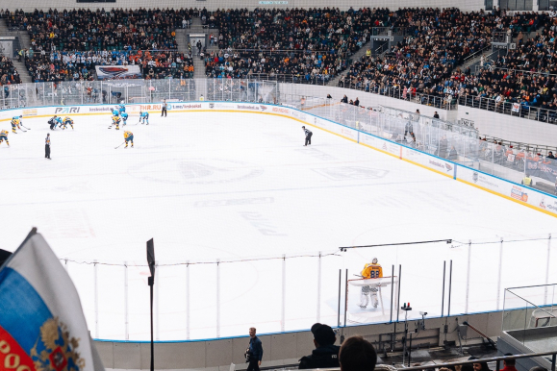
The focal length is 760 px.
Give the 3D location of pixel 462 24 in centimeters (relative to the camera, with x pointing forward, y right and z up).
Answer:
(4673, 1084, 963)

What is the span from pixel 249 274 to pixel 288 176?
37.8 feet

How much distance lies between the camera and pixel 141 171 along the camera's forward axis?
26450mm

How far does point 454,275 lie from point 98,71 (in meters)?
35.5

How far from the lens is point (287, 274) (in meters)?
15.2

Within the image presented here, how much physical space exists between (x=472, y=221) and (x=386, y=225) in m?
2.45

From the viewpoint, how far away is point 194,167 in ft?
89.6

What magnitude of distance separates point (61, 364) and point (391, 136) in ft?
91.7

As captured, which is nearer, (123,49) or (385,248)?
(385,248)

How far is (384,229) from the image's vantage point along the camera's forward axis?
2011cm

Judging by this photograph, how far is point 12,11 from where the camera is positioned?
164 ft

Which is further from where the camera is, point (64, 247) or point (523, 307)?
point (64, 247)

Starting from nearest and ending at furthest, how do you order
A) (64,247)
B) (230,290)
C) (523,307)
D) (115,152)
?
(523,307) → (230,290) → (64,247) → (115,152)

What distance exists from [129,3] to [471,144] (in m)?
34.4

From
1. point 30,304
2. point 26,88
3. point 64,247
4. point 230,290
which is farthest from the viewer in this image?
point 26,88

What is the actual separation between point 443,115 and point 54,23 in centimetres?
2734

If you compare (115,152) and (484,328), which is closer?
(484,328)

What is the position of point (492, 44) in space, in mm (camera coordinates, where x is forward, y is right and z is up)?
(42583, 11429, 7646)

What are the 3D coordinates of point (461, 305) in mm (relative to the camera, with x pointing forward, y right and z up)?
(14941, 3396, -2241)

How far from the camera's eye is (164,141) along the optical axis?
107ft

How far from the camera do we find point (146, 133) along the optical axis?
34931mm

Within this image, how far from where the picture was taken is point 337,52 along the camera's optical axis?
50878 mm

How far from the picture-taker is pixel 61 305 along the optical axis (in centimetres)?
315
